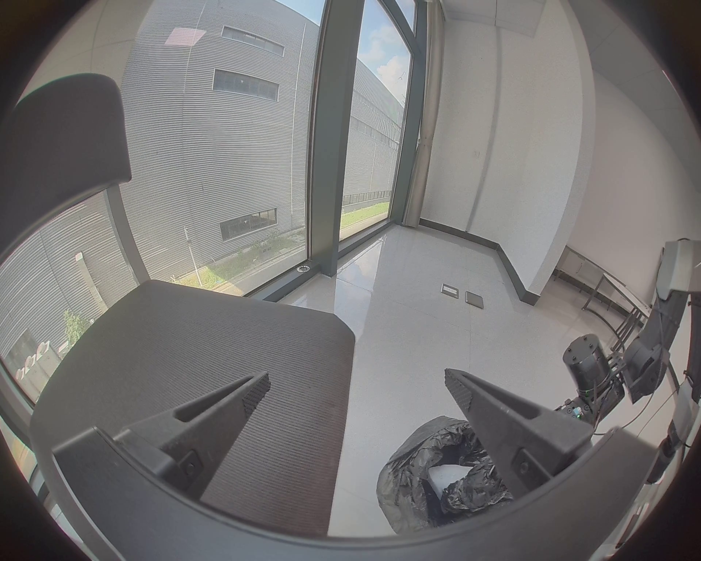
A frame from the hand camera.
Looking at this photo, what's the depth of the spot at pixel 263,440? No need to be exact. about 4 in
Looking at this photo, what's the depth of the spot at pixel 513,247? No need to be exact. about 58 in
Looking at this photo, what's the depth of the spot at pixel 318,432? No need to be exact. about 5 in
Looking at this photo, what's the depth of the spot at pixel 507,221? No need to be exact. about 69 in
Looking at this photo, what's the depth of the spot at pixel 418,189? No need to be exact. about 76 in
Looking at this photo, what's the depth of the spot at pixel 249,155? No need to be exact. about 22 in
